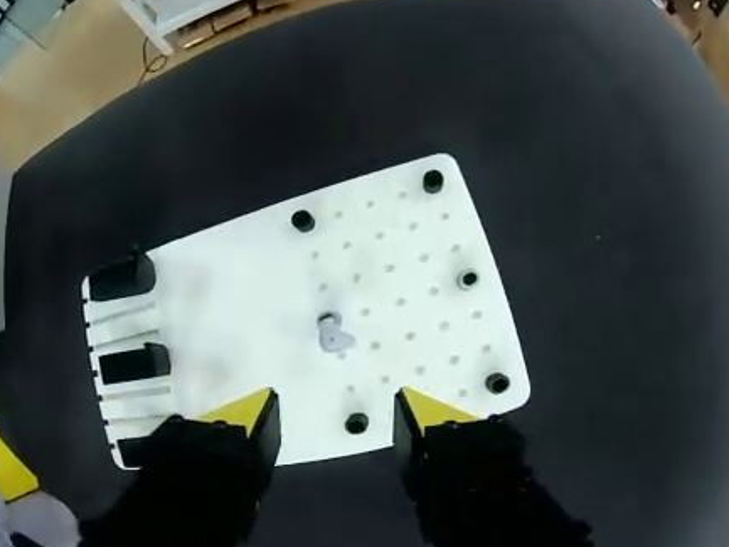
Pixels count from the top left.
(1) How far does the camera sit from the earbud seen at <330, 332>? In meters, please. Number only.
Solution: 0.168
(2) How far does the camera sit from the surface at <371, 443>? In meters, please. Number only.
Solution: 0.186
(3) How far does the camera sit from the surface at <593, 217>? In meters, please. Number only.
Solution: 0.198
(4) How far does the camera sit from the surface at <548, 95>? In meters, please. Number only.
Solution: 0.214
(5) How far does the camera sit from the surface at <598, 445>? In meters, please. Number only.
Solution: 0.174
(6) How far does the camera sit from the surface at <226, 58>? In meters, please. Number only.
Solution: 0.252
